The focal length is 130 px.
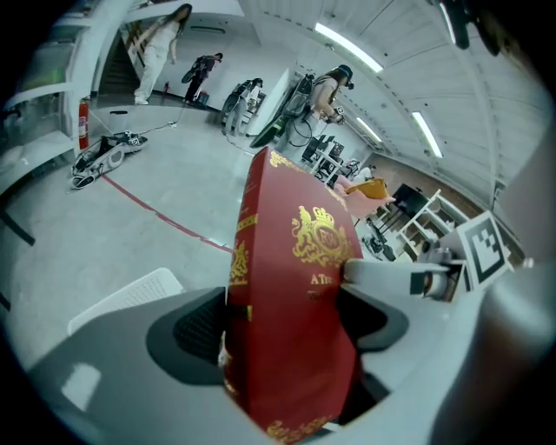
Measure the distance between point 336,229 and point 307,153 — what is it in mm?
3564

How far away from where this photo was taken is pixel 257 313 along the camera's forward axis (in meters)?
0.066

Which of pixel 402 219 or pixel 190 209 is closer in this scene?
pixel 190 209

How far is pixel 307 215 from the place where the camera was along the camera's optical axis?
118 mm

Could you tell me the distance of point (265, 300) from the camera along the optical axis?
0.232 ft

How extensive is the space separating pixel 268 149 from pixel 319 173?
434.2 cm

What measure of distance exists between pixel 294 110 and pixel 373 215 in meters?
4.293

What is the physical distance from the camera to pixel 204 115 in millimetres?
2245

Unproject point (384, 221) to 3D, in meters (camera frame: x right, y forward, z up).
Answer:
(3.115, 3.431, 0.012)

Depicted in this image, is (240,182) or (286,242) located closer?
(286,242)

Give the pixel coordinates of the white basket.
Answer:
[131, 296]

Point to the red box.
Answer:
[295, 305]

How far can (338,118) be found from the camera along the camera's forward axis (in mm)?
1016

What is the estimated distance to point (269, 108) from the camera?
3.424m

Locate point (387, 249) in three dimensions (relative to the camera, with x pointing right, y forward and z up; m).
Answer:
(2.343, 2.461, -0.618)

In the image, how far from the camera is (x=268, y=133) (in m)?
1.077

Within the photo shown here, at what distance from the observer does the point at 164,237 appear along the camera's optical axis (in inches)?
19.98

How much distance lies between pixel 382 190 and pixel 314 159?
2.282 meters

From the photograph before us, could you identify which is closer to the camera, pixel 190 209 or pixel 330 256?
pixel 330 256
